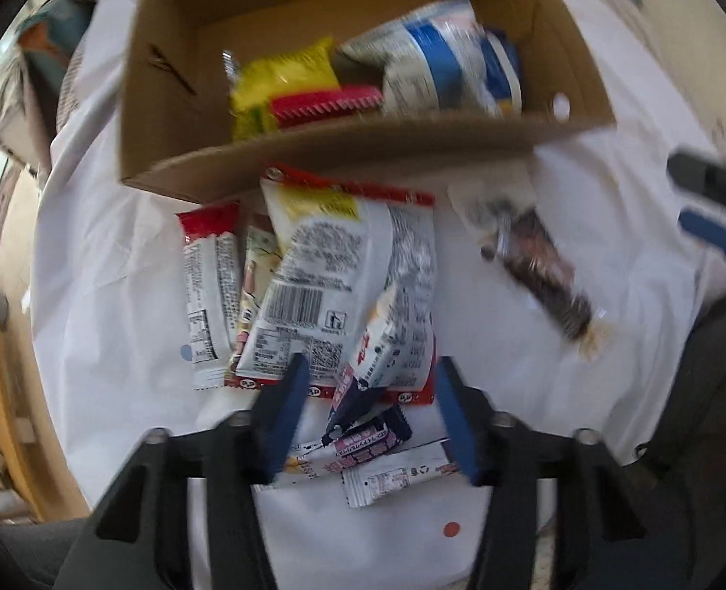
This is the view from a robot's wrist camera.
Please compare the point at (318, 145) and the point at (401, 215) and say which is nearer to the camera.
point at (318, 145)

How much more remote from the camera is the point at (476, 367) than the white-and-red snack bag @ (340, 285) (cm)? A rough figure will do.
3

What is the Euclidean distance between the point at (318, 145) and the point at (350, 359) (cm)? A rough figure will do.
10

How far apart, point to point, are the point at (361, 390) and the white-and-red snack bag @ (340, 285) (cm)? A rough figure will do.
5

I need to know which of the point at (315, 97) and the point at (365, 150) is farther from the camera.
point at (365, 150)

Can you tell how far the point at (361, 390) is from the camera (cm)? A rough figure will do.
12

